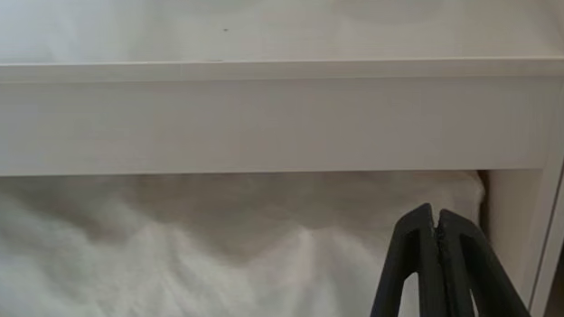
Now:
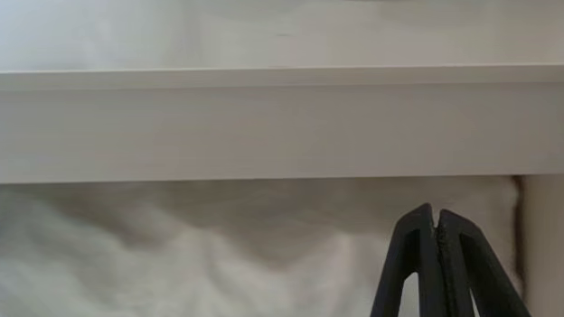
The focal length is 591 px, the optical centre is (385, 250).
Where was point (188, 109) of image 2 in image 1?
[128, 103]
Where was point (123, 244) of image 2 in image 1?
[88, 238]
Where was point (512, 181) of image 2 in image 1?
[477, 176]
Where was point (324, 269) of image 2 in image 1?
[286, 264]
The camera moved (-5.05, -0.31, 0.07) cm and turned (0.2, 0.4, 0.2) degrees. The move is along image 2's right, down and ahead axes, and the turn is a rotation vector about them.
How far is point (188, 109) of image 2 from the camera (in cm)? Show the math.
Same point in image 1: (128, 103)
Lens distortion: small
Without the rotation = (128, 103) rotated by (-0.2, -0.4, -0.2) degrees = (123, 106)
Parallax in x = 123 - 188 = -65 px
Pixels from centre = 123 - 385 = -262 px
Depth = (focal length · move right - pixels from centre · move ahead) / parallax = (591 · (-5.05) - (-262) · 0.07) / (-65) = (-2984.55 - (-18.34)) / (-65) = -2966.21 / (-65) = 45.6 cm
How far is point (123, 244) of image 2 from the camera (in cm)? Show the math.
Same point in image 1: (88, 238)
Lens distortion: small
Without the rotation = (88, 238) rotated by (-0.2, -0.4, -0.2) degrees = (83, 241)
Parallax in x = 83 - 123 = -40 px
Pixels from centre = 83 - 385 = -302 px
Depth = (focal length · move right - pixels from centre · move ahead) / parallax = (591 · (-5.05) - (-302) · 0.07) / (-40) = (-2984.55 - (-21.14)) / (-40) = -2963.41 / (-40) = 74.1 cm
